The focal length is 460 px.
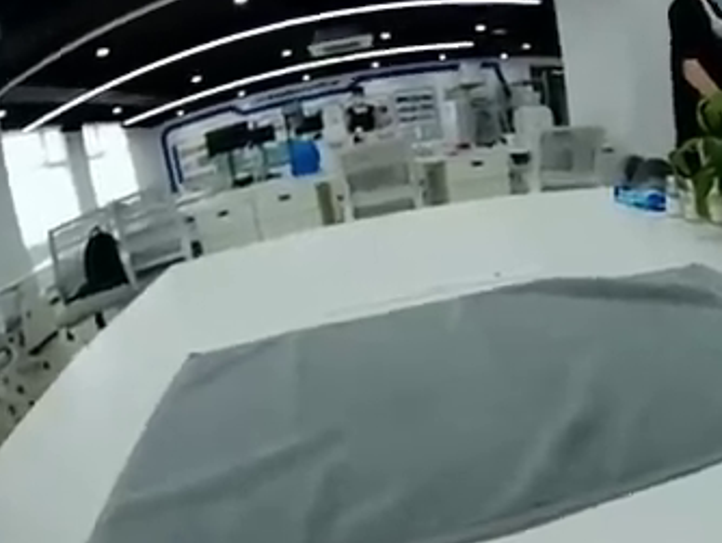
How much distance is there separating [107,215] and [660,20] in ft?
12.873

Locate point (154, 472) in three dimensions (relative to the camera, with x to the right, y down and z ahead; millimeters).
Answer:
(-185, 159, 339)

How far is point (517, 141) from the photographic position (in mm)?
3031

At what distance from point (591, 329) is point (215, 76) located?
23.909 ft

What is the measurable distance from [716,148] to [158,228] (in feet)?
9.514

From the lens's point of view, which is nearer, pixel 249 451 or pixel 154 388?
pixel 249 451

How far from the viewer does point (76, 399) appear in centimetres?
52.6

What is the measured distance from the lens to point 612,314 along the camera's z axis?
1.428ft

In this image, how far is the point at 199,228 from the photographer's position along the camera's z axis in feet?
9.338

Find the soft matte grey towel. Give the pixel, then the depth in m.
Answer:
(480,405), 0.336 m

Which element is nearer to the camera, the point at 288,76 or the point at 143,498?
the point at 143,498

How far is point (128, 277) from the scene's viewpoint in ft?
7.982

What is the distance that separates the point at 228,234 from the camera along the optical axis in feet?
9.357

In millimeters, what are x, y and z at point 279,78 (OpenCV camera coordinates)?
(-1317, -2959, 6533)

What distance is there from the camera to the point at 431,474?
27.5 cm

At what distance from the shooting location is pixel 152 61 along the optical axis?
5.015 meters

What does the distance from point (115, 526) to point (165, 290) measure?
0.734 m

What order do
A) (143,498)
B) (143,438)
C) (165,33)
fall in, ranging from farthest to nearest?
(165,33) > (143,438) > (143,498)
